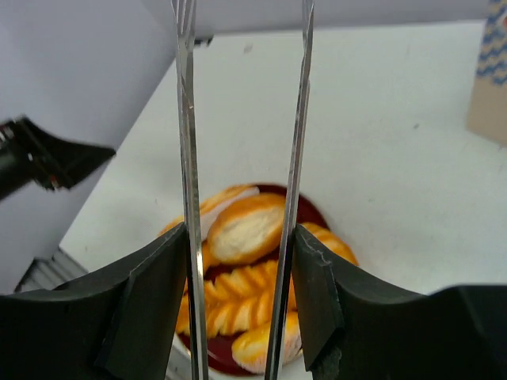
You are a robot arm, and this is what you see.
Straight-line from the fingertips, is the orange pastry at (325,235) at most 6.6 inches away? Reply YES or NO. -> NO
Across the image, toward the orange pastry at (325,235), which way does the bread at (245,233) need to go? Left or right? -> right
